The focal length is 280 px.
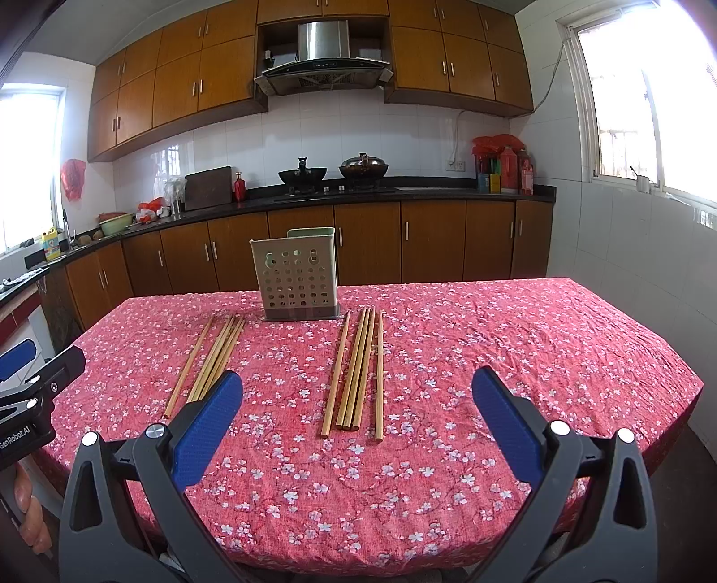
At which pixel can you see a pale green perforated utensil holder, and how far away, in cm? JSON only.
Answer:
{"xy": [298, 278], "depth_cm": 43.6}

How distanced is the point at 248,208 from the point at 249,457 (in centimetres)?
147.8

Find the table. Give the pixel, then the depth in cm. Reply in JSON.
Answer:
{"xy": [538, 341], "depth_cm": 35.8}

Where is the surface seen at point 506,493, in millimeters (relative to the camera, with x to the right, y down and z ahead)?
(123, 168, 159)

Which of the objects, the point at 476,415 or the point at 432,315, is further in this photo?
the point at 432,315

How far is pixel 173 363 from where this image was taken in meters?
0.34

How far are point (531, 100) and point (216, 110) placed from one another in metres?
2.31

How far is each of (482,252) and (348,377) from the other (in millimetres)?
1618

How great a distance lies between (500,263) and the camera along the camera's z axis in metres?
1.71

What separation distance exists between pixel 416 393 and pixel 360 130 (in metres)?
2.03

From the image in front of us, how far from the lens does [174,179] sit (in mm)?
1716

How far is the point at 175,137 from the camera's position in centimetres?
166.5

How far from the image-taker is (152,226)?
1430 millimetres

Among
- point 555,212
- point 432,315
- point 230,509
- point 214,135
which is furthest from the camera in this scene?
point 214,135

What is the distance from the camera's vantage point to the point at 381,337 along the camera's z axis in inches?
15.66

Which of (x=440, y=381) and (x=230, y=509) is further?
(x=440, y=381)

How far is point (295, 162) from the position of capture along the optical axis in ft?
6.15

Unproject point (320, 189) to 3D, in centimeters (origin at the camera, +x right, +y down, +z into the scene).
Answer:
(-24.6, -66.7, 171.5)

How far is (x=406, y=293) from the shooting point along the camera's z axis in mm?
550
